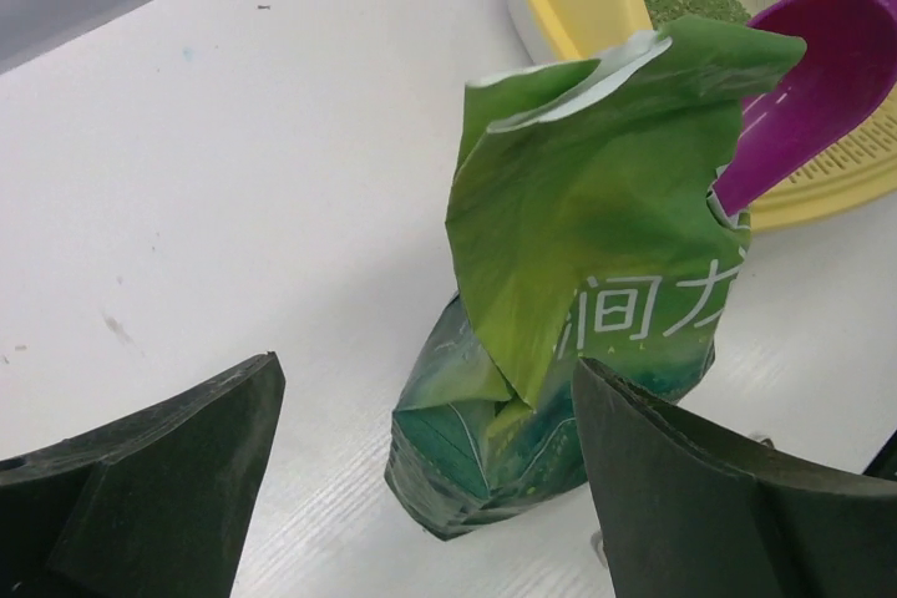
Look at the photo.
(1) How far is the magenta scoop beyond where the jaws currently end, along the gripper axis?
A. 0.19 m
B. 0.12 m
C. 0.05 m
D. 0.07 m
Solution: B. 0.12 m
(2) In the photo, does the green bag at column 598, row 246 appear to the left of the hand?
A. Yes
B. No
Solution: B. No
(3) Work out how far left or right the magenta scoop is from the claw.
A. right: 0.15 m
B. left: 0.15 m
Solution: A. right: 0.15 m
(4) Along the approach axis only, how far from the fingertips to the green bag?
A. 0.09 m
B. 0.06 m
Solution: B. 0.06 m
